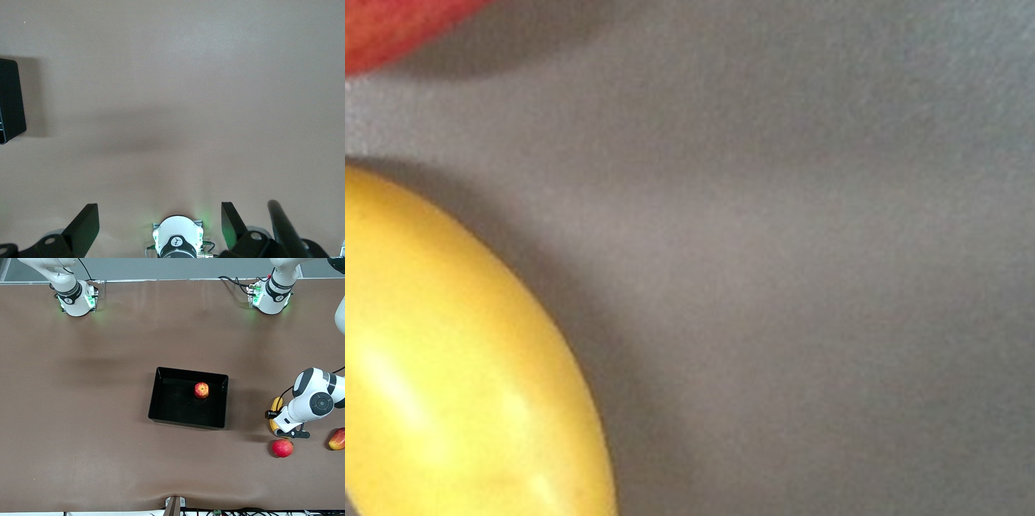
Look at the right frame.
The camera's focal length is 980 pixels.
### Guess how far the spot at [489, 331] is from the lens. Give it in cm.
13.1 centimetres

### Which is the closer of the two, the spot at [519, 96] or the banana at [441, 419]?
the banana at [441, 419]

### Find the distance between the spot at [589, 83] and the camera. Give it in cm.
15.9 centimetres

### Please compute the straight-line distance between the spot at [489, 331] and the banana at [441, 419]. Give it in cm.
1.4 centimetres

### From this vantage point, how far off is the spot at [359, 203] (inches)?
5.2 inches

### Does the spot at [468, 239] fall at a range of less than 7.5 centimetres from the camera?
no

